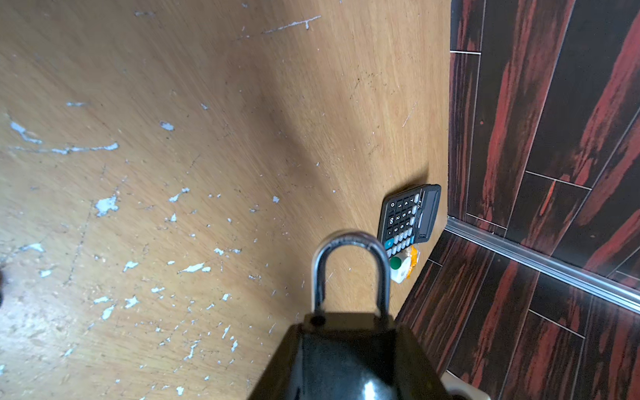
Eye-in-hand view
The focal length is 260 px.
Q: Between point <103, 71> and the small padlock located at <346, 362>, what's the distance? Report lengths in cm. No need to be exact.
A: 17 cm
Q: Between point <62, 33> and point <635, 86>, what's the distance? Report lengths in cm. No need to be exact.
A: 57 cm
Q: Between point <528, 340> and point <278, 280>, what's the distance? Report lengths in cm. No need to be exact.
A: 65 cm
Q: Between point <515, 280> and point <448, 117>, what's the distance? Report lengths in cm. No need to be exact.
A: 47 cm
